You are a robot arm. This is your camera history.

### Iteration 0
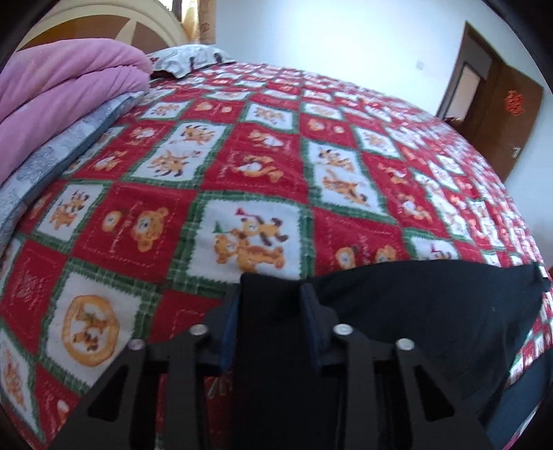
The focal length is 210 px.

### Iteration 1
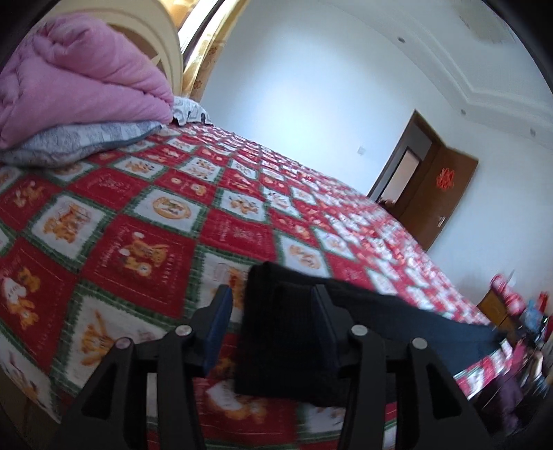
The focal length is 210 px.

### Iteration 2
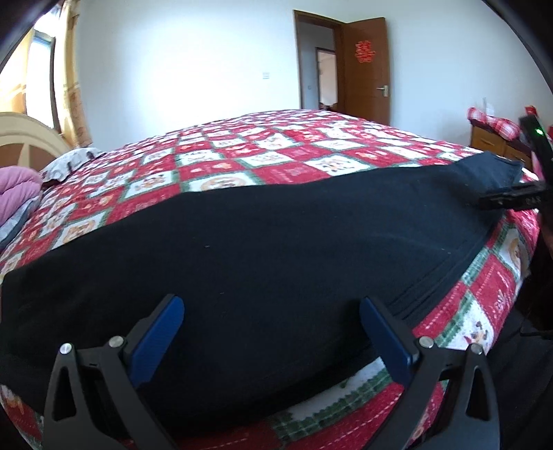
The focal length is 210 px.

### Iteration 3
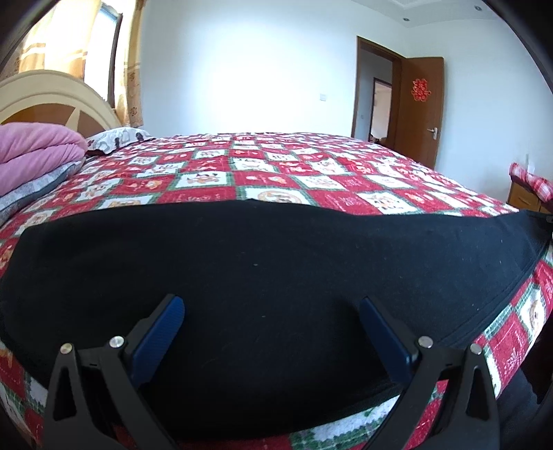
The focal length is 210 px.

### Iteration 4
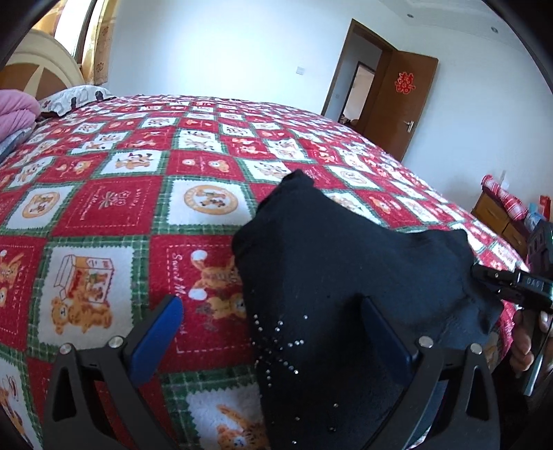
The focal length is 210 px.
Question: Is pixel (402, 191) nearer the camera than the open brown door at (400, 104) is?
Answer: Yes

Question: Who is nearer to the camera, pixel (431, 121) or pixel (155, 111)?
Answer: pixel (155, 111)

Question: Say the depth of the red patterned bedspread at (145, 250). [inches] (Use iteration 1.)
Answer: 6.8

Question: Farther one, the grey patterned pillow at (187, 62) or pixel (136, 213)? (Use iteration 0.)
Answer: grey patterned pillow at (187, 62)

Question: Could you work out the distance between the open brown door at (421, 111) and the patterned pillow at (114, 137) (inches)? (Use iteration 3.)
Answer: 121.7

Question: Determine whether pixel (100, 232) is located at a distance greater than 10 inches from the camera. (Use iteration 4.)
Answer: No

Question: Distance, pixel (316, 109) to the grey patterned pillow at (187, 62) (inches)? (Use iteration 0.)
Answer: 19.8

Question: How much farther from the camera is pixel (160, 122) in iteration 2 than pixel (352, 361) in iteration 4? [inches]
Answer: 65.6

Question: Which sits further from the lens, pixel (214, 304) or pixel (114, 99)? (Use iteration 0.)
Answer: pixel (114, 99)

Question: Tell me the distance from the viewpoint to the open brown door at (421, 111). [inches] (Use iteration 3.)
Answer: 71.3

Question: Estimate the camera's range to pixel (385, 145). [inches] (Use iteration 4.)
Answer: 89.4

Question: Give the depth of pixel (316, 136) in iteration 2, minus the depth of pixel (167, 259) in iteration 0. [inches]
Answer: 13.6

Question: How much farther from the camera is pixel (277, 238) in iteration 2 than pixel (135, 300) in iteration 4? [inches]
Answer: 1.4

